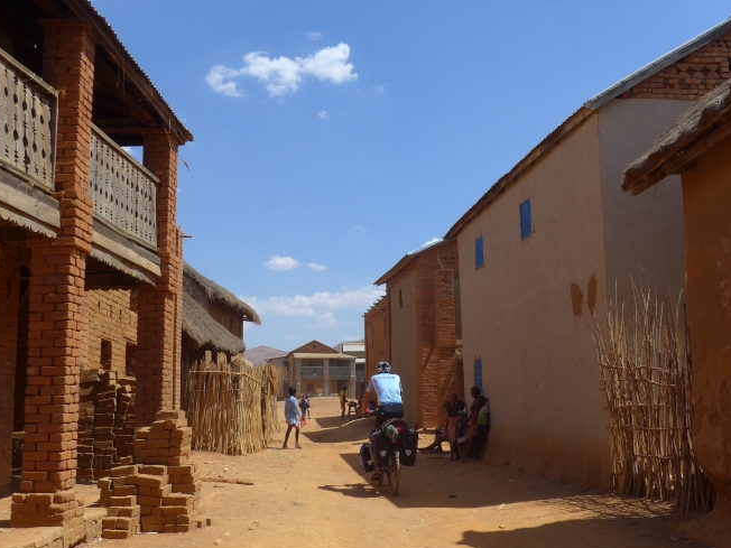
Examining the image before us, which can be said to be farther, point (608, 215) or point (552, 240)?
point (552, 240)

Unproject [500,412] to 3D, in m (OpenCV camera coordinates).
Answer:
(2.79, 2.87, 15.38)

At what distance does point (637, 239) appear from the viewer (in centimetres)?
1050

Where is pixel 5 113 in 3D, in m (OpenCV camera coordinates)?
(-3.27, -1.45, 6.82)

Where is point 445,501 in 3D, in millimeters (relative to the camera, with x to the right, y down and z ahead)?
(1113, 3159, 10337)

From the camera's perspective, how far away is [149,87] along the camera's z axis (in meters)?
9.65

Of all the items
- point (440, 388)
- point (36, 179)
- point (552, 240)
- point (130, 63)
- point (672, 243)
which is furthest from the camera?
point (440, 388)

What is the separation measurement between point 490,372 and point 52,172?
36.0ft

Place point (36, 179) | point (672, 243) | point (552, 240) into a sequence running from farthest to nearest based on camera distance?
point (552, 240)
point (672, 243)
point (36, 179)

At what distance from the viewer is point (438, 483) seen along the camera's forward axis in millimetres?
12482

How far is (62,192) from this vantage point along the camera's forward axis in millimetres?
7683

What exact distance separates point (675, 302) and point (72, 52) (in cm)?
812

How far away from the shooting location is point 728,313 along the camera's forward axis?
712cm

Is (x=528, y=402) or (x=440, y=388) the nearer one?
(x=528, y=402)

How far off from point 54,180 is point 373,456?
5890 mm

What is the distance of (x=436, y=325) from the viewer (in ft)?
79.6

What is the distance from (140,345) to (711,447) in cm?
736

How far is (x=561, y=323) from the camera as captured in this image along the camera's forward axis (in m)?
12.1

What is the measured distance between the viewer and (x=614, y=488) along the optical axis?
31.1 ft

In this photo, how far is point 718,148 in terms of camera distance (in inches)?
288

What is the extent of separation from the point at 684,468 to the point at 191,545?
519 cm

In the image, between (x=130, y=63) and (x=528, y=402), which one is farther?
(x=528, y=402)

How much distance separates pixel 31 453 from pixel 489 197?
11148 mm
